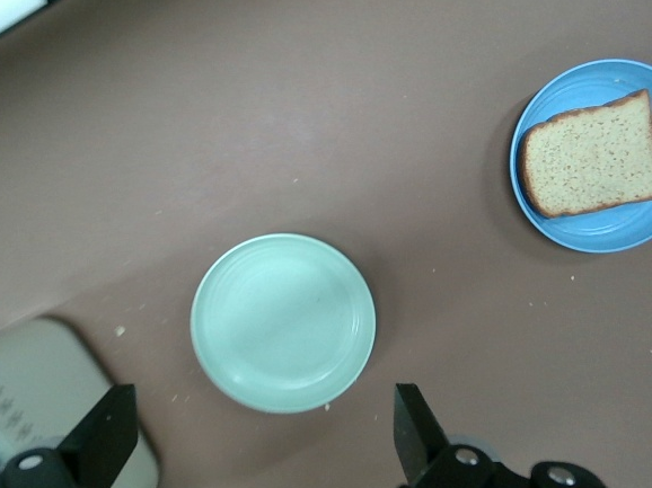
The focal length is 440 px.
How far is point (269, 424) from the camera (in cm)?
50.6
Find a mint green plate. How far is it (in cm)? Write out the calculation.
Pixel: (284, 319)
Opposite edges: (191, 323), (375, 323)
Size in the image = 375 - 191 = 184 px
Physical size ≈ 19.9 cm
Distance from the camera = focal length × physical size / size in the image = 440 × 19.9 / 184 = 47.6 cm
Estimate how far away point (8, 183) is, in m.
0.483
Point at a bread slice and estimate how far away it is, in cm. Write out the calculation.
Pixel: (586, 160)
Opposite edges: (579, 110), (600, 209)
Size in the image = √((600 - 579)² + (209 - 110)²) = 101 px
Physical size ≈ 10.4 cm
Distance from the camera = focal length × physical size / size in the image = 440 × 10.4 / 101 = 45.3 cm
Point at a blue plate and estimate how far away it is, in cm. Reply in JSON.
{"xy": [596, 82], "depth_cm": 45.2}
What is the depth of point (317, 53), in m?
0.463
